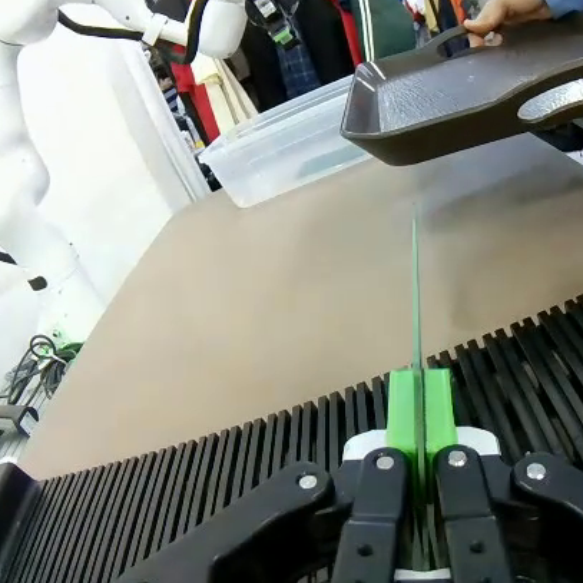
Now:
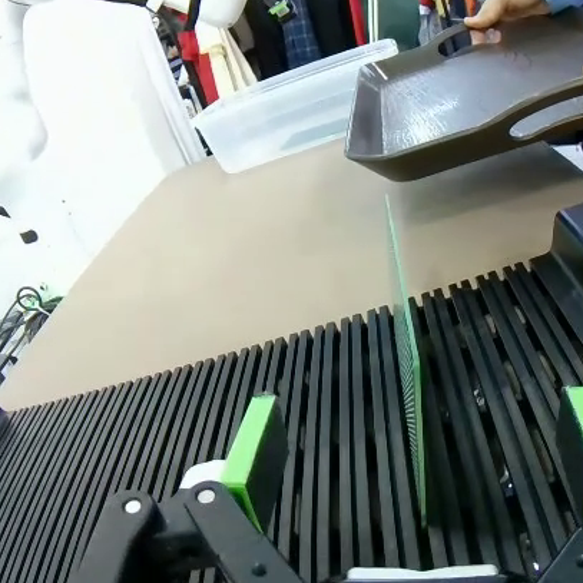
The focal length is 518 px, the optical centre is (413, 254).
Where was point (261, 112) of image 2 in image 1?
[269, 144]
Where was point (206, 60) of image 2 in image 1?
[203, 91]
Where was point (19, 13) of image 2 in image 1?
[11, 54]
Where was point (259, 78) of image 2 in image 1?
[259, 106]
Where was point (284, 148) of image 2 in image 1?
[295, 178]
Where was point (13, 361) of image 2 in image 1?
[33, 415]
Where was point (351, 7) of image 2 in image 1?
[346, 29]
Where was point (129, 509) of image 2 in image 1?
on the gripper
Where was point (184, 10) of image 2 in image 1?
[181, 43]
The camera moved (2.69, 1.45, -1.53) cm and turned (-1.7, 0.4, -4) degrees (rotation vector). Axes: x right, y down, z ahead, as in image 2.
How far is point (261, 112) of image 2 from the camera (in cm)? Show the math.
In image 1: (269, 144)
Lens distortion: too large to triangulate
Estimated depth ~ 69.0 cm
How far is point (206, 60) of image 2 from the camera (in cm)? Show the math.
In image 1: (203, 91)
Lens distortion: too large to triangulate
Estimated depth ~ 183.2 cm
